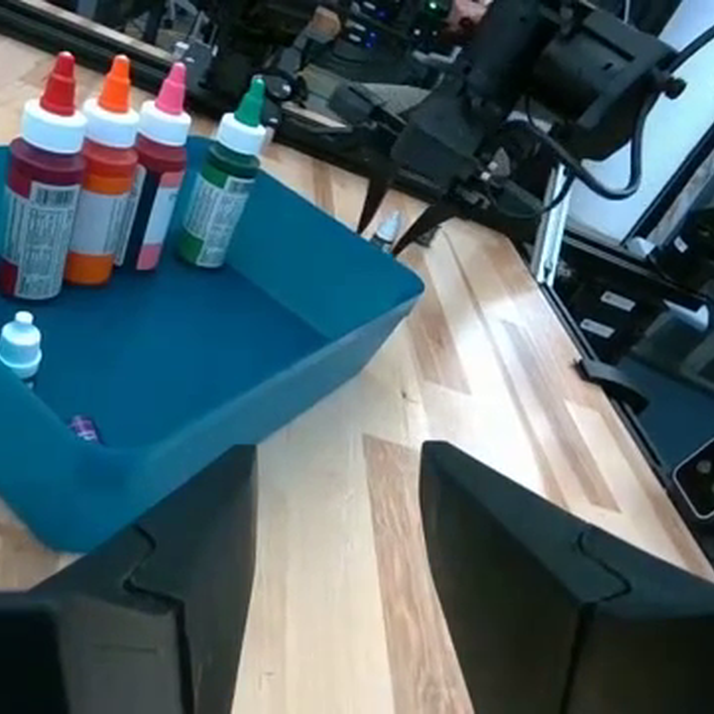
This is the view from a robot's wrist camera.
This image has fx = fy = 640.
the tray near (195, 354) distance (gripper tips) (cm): 26
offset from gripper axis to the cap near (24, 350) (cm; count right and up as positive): -11, -3
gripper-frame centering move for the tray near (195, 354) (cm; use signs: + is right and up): -6, -6
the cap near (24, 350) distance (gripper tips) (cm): 18
